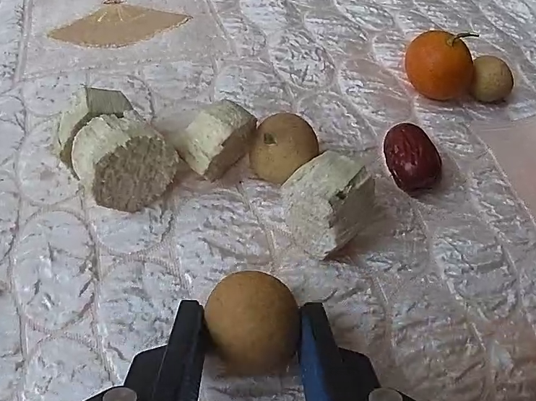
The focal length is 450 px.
Rotating the image by a full turn, which half holds the red date at pixel x=412, y=159, left or right?
right
Rotate this picture by 180°. Which side is the red date at pixel x=412, y=159 on relative to the round brown fruit at pixel x=252, y=311, right or left?
left
Rotate this image 180 degrees: would the round brown fruit at pixel x=252, y=311 then appear lower than the red date at pixel x=412, y=159?
no
A horizontal line sweeps up the photo from the bottom edge. Which of the round brown fruit at pixel x=252, y=311 or the red date at pixel x=412, y=159 does it touch first?
the round brown fruit
